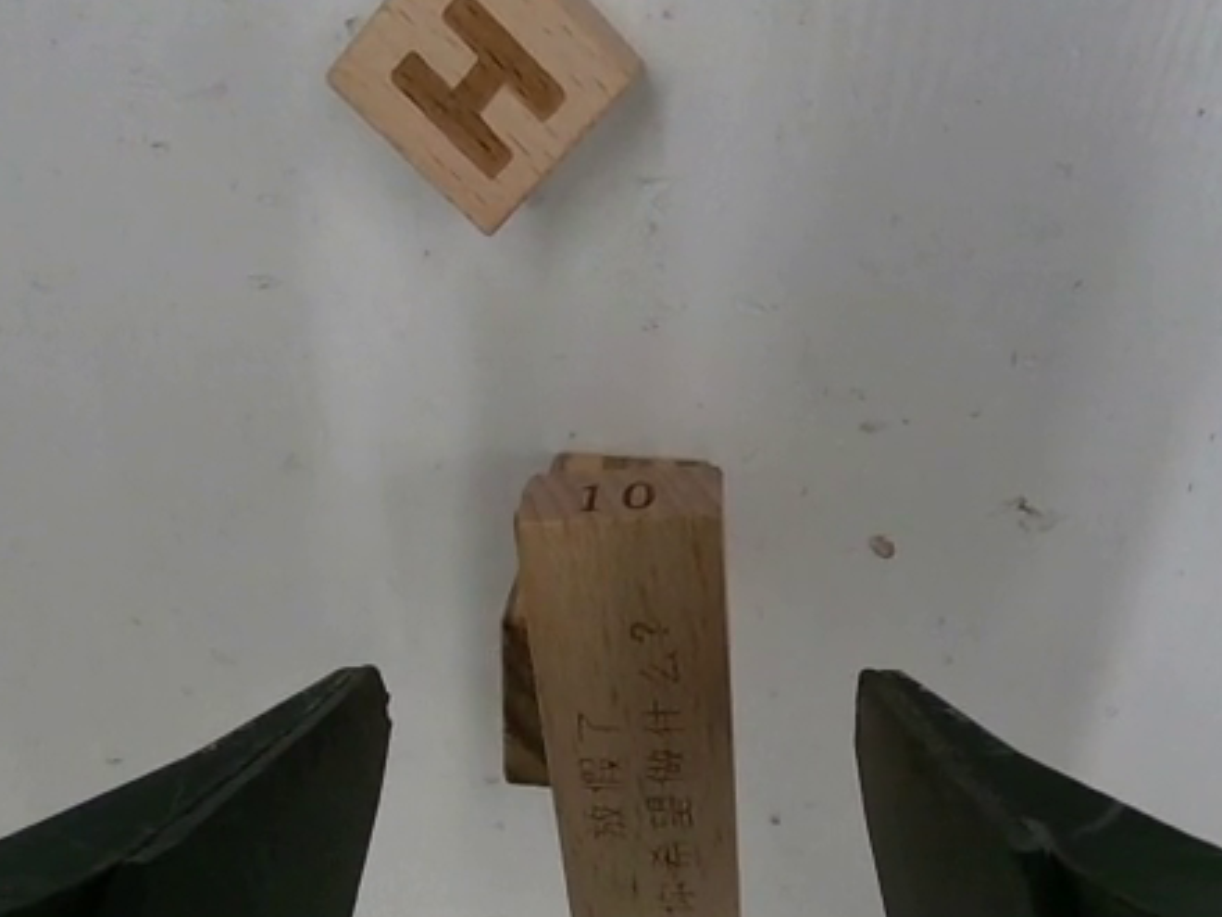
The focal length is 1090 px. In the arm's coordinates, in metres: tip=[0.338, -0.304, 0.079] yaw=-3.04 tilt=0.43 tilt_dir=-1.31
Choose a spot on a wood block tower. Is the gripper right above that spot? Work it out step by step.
Wood block tower: pixel (631, 810)
Spot straight below the gripper: (612, 692)
Error right in the picture ≈ 0.004 m
Error up in the picture ≈ -0.011 m
Picture right, in the arm's axes = (cos(yaw), sin(yaw)) = (cos(-3.04), sin(-3.04)) = (-0.995, -0.101)
Picture up, in the arm's axes = (-sin(yaw), cos(yaw)) = (0.101, -0.995)
Move = error right × picture right + error up × picture up = 0.004 × (-0.995, -0.101) + (-0.011) × (0.101, -0.995) = (-0.005, 0.011) m
New position = tip + move = (0.338, -0.304) + (-0.005, 0.011) = (0.333, -0.293) m
Distance to move = √((-0.005)² + 0.011²) = 0.012 m
Lined up (within 0.02 m)? 0.012 < 0.02, so yes
